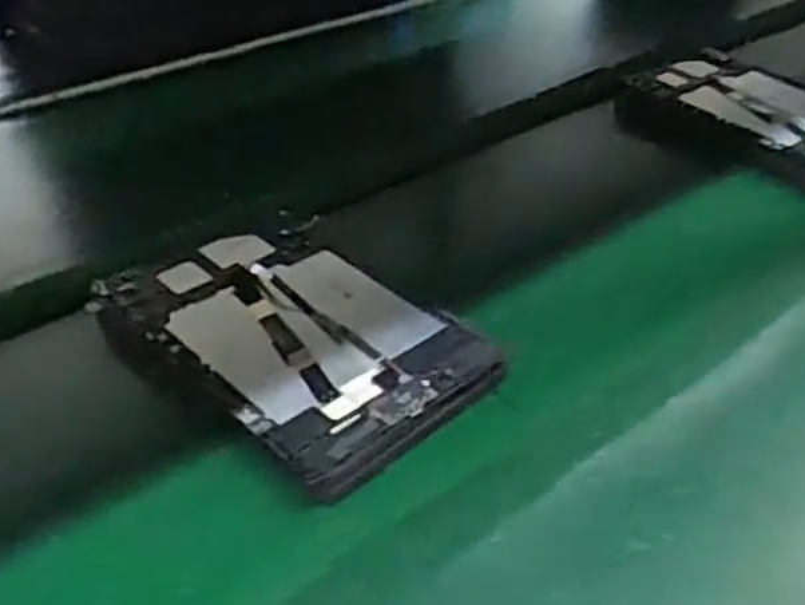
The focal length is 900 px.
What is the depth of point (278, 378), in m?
0.568
